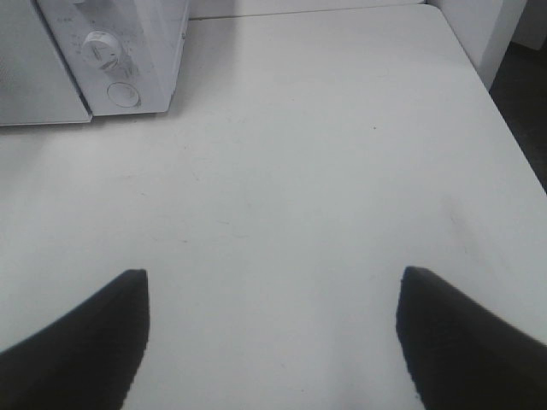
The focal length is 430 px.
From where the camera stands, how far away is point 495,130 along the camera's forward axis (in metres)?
0.498

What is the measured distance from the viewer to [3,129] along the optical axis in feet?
1.776

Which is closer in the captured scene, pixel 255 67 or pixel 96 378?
pixel 96 378

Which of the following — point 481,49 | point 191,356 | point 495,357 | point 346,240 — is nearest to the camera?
point 495,357

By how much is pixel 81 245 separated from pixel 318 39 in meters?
0.438

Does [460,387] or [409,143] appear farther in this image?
[409,143]

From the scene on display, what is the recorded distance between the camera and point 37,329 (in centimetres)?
36.9

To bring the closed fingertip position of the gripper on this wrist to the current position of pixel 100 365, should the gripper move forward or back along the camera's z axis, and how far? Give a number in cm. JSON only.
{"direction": "back", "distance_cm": 3.2}

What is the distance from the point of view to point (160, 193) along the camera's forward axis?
18.11 inches

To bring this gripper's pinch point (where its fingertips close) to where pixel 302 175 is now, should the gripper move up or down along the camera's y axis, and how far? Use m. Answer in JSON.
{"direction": "up", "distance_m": 0.045}

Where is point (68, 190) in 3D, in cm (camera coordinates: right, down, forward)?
(-22.3, 0.3, 46.9)

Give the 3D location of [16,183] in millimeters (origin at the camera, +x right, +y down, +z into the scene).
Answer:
(-286, -6, 481)

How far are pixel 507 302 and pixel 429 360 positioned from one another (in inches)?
12.20

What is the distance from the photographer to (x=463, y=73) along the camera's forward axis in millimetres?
571

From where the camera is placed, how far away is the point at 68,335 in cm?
8.2

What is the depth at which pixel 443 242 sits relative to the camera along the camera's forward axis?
403 millimetres

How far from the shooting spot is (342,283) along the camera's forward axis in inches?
14.97

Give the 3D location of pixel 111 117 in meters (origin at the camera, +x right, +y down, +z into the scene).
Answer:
(-0.206, -0.090, 0.547)

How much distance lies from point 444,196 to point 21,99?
486mm

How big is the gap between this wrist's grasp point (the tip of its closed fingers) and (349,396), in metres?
0.242

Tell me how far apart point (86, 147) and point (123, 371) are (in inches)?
18.19

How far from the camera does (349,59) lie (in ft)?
1.988

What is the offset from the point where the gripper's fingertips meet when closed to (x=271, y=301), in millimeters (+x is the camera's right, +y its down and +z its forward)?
(-2, 68, 252)

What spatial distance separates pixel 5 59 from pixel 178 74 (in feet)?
0.682

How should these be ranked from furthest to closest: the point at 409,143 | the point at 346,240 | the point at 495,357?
1. the point at 409,143
2. the point at 346,240
3. the point at 495,357

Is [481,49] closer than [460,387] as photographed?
No

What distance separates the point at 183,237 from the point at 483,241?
285mm
